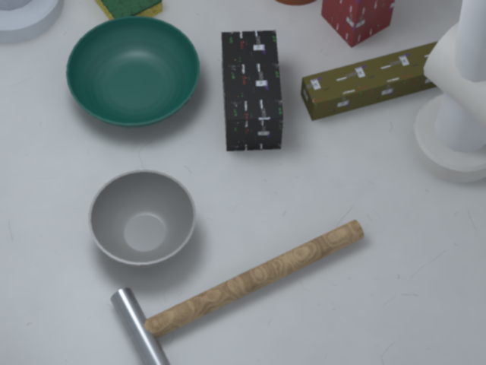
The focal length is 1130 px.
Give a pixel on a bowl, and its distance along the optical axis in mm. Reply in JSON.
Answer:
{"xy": [142, 217], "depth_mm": 1376}

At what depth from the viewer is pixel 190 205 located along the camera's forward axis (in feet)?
4.402

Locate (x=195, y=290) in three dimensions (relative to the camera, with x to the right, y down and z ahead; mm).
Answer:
(-56, 127, 1333)

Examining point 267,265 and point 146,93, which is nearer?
point 267,265

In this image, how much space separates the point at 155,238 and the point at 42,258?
0.448ft

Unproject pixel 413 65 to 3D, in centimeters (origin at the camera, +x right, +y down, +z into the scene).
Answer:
(21.8, -14.9, 144.9)

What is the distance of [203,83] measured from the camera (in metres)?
1.480

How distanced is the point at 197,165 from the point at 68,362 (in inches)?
11.65

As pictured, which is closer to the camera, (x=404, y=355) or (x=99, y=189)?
(x=404, y=355)

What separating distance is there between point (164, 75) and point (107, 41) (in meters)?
0.088

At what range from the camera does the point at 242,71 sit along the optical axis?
1.402 metres

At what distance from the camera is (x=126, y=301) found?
129.7 cm

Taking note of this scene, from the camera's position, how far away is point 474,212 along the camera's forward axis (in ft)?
4.559

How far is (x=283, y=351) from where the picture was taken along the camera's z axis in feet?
4.255

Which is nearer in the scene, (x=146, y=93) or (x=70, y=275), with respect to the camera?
(x=70, y=275)

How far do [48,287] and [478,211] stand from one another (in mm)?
527

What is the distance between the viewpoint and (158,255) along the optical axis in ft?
4.424

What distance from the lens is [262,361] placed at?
1291 mm
